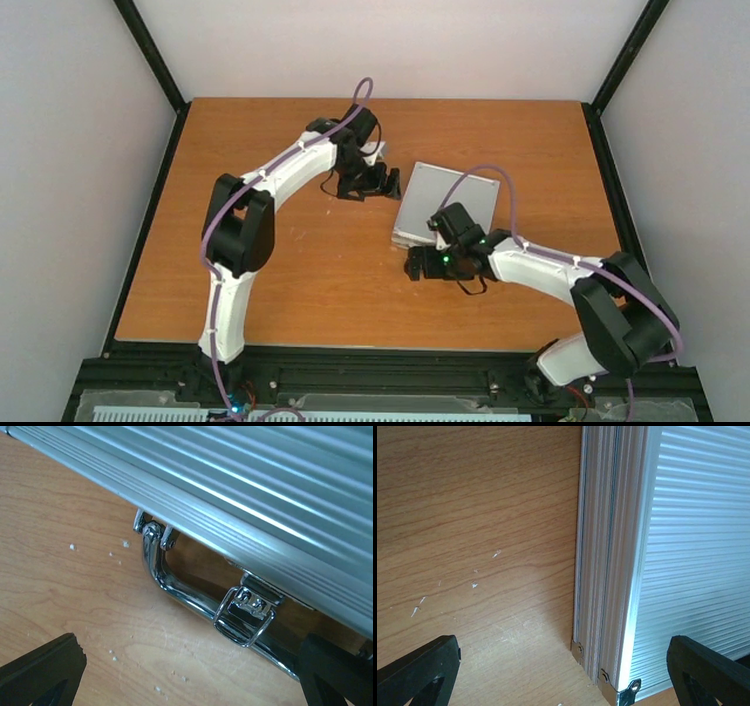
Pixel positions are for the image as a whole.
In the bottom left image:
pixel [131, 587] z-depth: 13.4 cm
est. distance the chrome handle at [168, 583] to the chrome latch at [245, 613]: 4.2 cm
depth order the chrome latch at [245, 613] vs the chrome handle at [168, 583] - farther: The chrome handle
